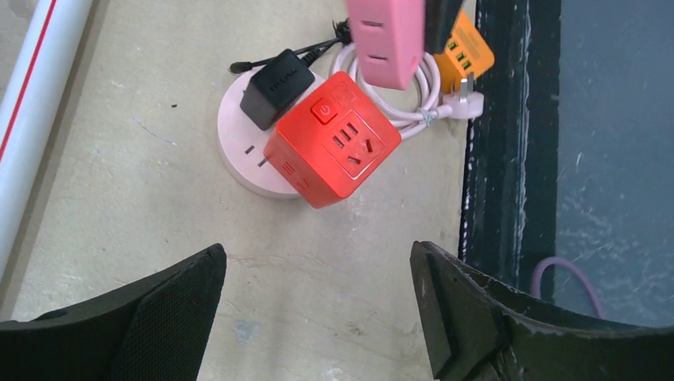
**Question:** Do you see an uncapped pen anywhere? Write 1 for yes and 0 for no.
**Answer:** 0

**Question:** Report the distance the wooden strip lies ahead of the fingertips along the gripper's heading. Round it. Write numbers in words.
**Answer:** not in view

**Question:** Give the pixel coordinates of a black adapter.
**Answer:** (274, 86)

